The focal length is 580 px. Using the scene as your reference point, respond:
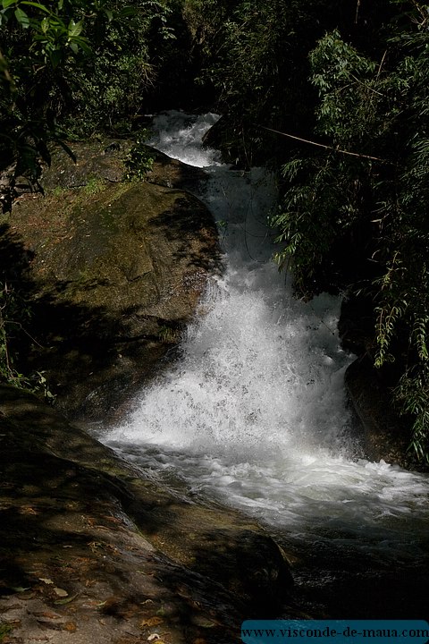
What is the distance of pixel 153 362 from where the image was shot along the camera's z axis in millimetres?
9773

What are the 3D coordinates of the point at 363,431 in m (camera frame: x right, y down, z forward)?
(2.00, 1.47, 7.83)

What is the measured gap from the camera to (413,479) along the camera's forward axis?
6879 millimetres

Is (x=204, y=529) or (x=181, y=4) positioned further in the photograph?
(x=181, y=4)

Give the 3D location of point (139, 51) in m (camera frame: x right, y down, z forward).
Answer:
(-1.59, -5.77, 12.45)

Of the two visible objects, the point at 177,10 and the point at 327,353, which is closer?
the point at 327,353

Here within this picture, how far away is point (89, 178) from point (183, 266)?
328 centimetres

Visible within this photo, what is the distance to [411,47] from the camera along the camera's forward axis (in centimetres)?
684

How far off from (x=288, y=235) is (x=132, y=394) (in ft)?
13.0

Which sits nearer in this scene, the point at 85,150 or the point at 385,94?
the point at 385,94

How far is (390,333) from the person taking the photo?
612 centimetres

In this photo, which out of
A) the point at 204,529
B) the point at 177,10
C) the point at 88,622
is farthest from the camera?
the point at 177,10

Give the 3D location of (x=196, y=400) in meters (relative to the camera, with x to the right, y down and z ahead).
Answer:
(-0.29, 1.23, 9.17)

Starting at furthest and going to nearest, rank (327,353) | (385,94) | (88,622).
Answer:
(327,353)
(385,94)
(88,622)

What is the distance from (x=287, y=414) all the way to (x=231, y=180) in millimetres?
5986

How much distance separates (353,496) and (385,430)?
1.29m

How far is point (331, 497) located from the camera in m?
6.39

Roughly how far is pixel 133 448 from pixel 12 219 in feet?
21.6

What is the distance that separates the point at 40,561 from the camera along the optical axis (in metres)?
2.85

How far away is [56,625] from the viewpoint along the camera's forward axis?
240 cm

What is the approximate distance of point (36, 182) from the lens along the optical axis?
2.92 metres

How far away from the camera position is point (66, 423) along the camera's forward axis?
6.09m

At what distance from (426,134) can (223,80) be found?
175 inches
